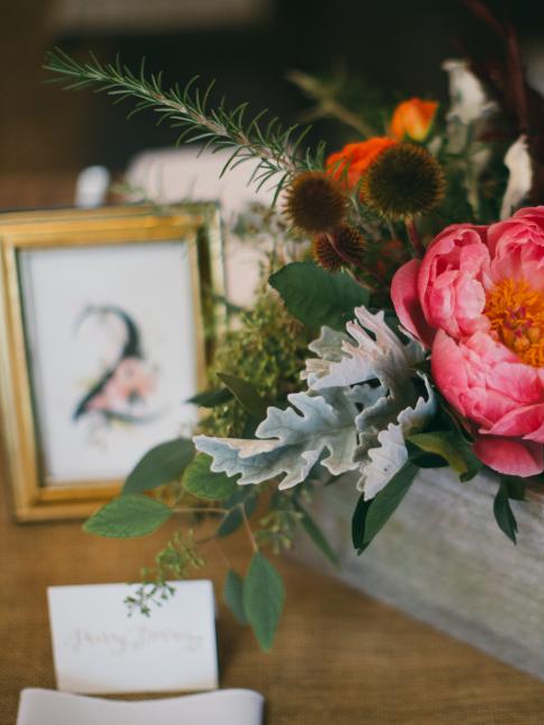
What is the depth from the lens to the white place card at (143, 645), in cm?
70.5
